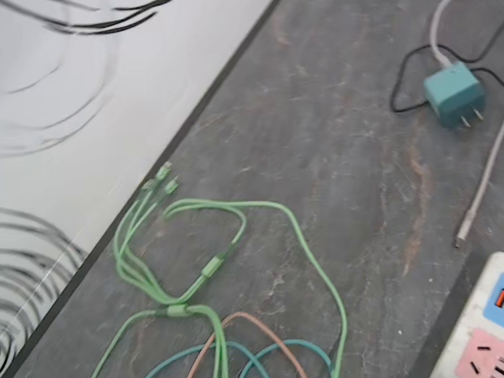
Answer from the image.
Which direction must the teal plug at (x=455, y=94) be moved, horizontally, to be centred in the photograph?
left

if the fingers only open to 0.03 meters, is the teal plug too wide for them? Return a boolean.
true

